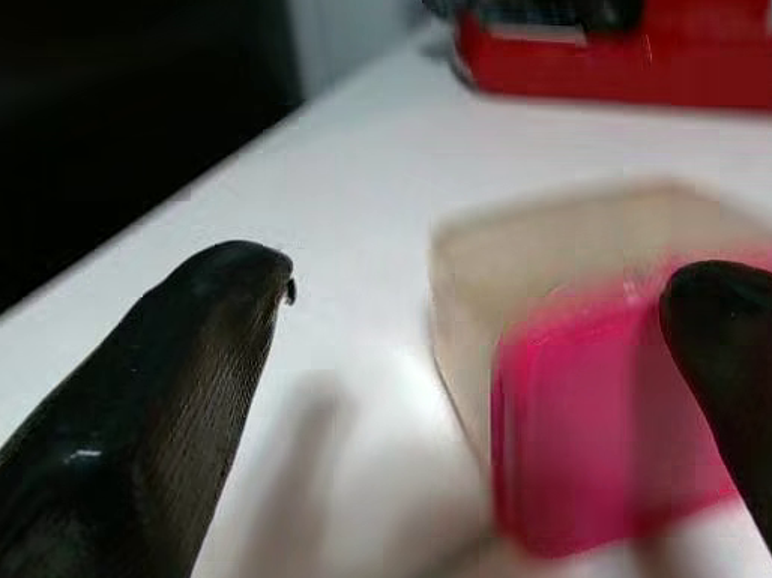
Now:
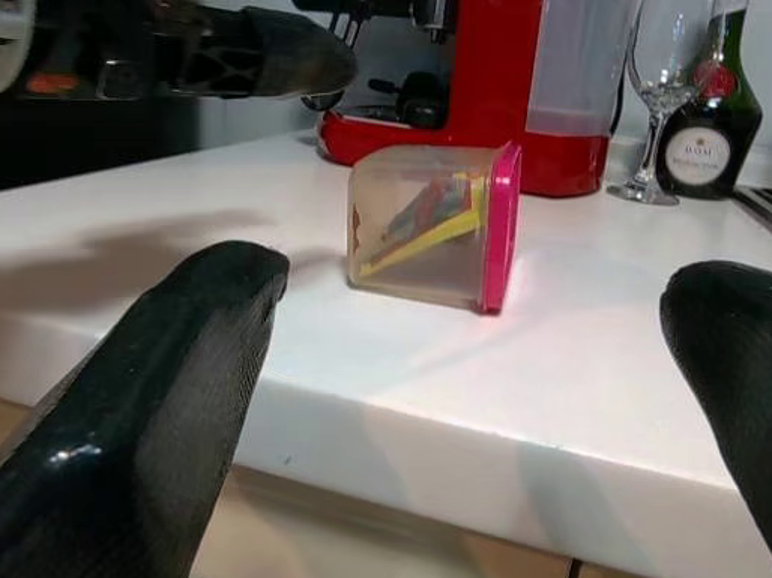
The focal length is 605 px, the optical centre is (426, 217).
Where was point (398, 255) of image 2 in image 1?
hidden
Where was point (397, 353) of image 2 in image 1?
out of view
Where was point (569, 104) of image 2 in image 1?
out of view
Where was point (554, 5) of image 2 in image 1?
out of view
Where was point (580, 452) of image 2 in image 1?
out of view
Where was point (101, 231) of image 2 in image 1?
hidden
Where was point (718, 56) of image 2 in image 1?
out of view
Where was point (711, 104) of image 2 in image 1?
out of view
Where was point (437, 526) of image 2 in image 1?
out of view
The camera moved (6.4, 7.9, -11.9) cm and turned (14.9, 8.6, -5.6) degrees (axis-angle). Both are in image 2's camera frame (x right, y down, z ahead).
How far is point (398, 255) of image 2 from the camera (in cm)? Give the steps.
Match in image 1: hidden, so can't triangulate
Estimated depth ~ 26.4 cm
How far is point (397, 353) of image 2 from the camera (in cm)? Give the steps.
Match in image 1: out of view, so can't triangulate
Estimated depth ~ 22.3 cm
